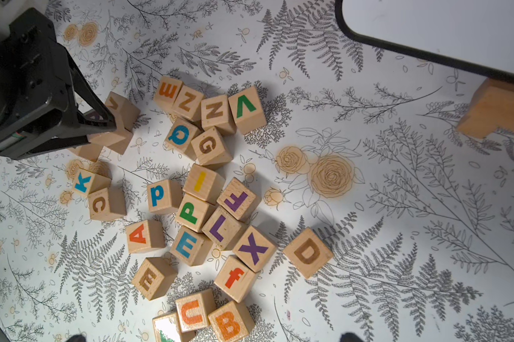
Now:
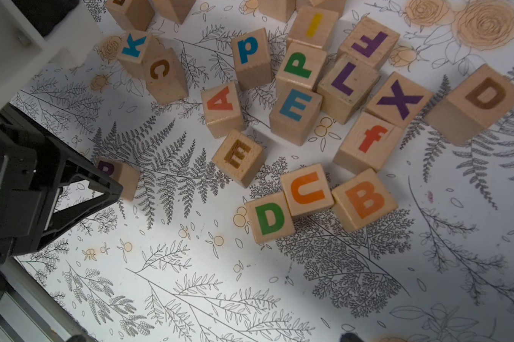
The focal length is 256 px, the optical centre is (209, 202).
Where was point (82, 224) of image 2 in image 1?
[53, 313]
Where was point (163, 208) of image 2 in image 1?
[108, 306]
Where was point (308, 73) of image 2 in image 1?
[195, 219]
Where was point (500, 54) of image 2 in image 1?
[339, 202]
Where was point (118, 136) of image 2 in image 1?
[78, 244]
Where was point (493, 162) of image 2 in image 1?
[332, 291]
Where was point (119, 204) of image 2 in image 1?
[78, 299]
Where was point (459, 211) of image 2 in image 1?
[307, 329]
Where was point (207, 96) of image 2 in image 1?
[130, 229]
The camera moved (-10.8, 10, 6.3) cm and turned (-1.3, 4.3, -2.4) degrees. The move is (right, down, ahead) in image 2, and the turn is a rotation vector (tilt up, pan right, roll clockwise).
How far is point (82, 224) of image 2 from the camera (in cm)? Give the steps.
Match in image 1: (53, 313)
Lens distortion: small, but non-square pixels can throw off triangulation
Estimated depth ≈ 26.2 cm
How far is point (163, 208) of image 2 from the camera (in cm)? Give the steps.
Match in image 1: (108, 306)
Lens distortion: small, but non-square pixels can throw off triangulation
Estimated depth ≈ 24.0 cm
